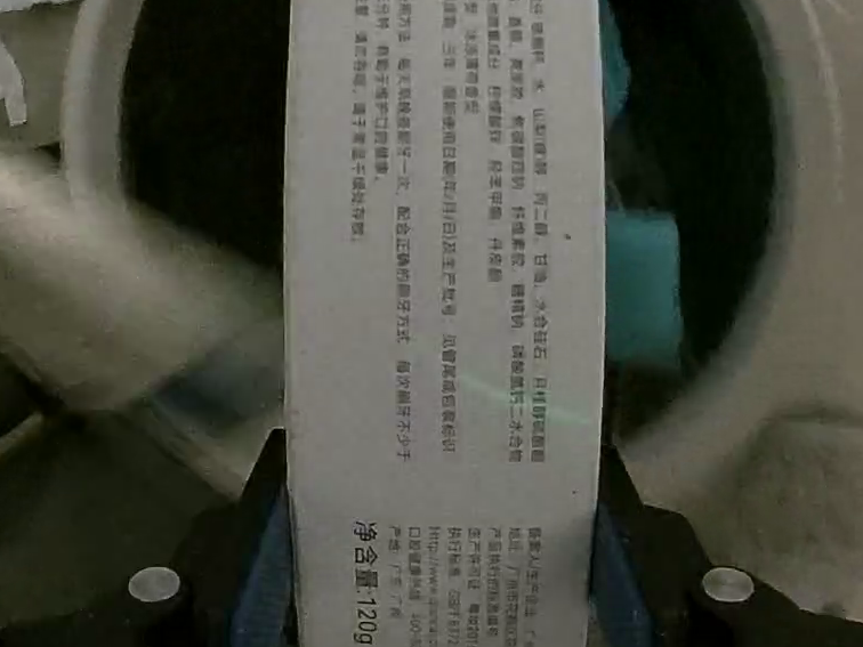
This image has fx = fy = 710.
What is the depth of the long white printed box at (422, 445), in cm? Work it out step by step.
Real span ≈ 4.7 cm
Edge pixels: (289, 445), (598, 445)
Apparent span = 598 − 289 = 309 px
Distance from the camera = focal length × real span / apparent span = 710 × 4.7 / 309 = 10.8 cm
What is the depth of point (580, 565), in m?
0.101
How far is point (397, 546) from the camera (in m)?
0.103
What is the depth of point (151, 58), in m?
0.232
